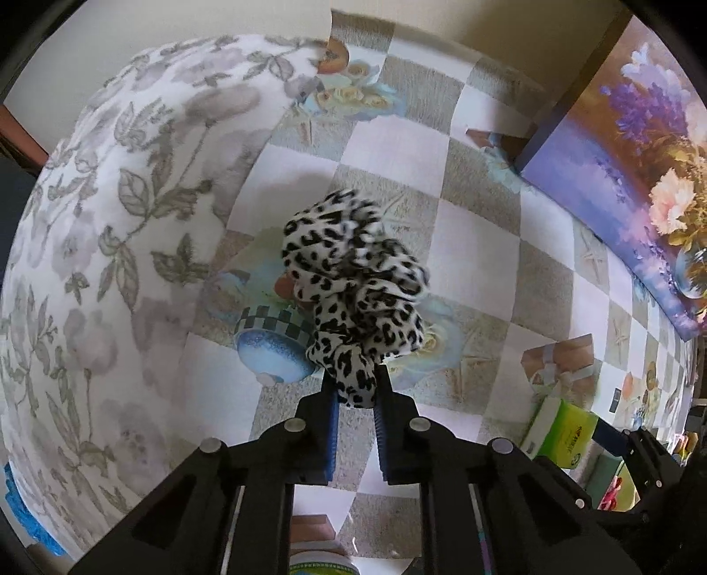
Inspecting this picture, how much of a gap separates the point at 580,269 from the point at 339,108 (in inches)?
9.20

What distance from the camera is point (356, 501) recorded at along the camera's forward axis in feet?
0.430

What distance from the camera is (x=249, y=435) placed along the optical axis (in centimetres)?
12.9

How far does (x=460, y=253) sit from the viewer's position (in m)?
0.155

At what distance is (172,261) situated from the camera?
134mm

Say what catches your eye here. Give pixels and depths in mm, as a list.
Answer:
- scrunchie [354, 282]: 118 mm

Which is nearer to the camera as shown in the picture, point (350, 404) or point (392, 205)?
point (350, 404)

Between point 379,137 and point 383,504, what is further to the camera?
point 379,137

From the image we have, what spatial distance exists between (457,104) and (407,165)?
0.287 feet

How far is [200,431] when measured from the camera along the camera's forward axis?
126 millimetres

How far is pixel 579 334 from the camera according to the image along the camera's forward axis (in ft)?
0.534

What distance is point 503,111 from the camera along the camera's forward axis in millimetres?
159

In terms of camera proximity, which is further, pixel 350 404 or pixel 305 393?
pixel 305 393

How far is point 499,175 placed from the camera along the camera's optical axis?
0.168 m

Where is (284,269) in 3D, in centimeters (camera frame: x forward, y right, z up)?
(14.2, -3.6, 1.9)

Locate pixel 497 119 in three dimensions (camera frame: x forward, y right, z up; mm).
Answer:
(166, 123, 156)

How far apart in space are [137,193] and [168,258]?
0.065 meters

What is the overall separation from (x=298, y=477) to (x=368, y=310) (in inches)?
2.85
